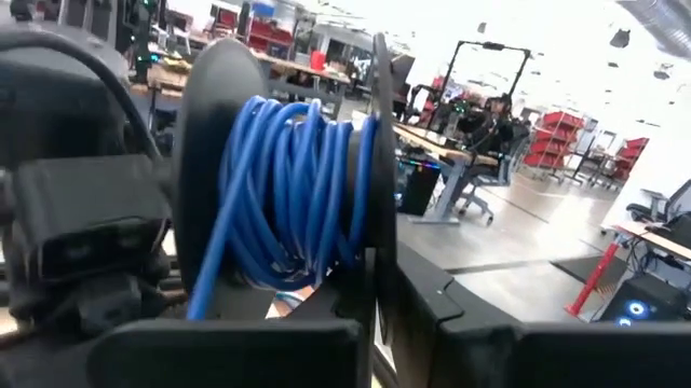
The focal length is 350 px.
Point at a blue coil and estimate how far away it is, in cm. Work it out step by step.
Pixel: (284, 162)
Endpoints: (220, 202), (360, 233)
Apparent size = sqrt((360 - 220)**2 + (233 - 202)**2) = 143 px
Real size ~ 3.6 cm
Depth = focal length * real size / apparent size = 350 * 3.6 / 143 = 8.8 cm
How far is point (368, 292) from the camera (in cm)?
6.8
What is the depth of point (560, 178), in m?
5.395
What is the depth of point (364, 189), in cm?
8.8
